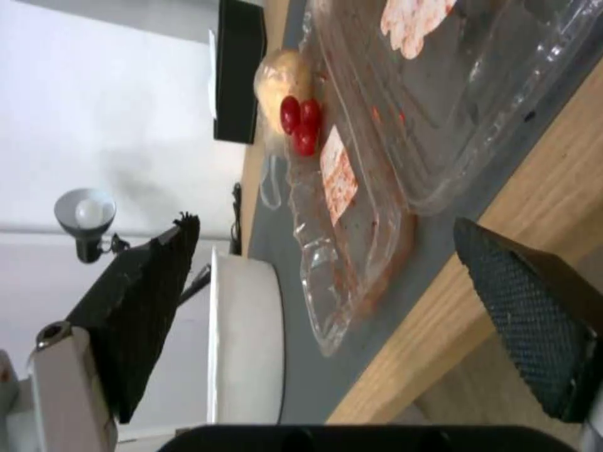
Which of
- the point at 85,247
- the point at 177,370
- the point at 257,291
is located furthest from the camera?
the point at 177,370

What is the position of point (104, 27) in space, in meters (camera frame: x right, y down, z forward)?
(-0.441, -0.330, 0.682)

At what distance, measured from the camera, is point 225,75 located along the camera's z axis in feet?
2.14

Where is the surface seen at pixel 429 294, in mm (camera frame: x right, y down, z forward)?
(69, 28, 164)

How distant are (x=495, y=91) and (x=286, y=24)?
15.53 inches

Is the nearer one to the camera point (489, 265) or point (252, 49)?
point (489, 265)

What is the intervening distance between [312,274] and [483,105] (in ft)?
0.45

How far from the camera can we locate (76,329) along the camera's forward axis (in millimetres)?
70

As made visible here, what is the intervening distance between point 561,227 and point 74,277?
1.23m

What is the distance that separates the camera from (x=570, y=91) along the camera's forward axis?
100mm

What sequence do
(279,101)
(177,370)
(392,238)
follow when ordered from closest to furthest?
1. (392,238)
2. (279,101)
3. (177,370)

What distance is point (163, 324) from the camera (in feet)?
0.32

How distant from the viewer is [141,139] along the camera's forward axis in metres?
0.87

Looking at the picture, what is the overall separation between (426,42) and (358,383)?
0.18 metres

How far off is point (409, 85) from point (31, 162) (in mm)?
1044

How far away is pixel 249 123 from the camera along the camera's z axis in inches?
29.26

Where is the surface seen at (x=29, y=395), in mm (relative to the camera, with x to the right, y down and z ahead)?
(-57, 27, 64)

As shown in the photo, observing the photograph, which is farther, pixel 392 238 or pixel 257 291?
pixel 257 291

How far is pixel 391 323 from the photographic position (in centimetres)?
19.6

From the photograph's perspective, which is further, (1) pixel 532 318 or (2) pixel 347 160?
(2) pixel 347 160

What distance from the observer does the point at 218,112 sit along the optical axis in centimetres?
70.3

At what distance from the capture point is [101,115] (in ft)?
2.62

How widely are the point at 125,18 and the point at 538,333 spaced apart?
2.859 feet
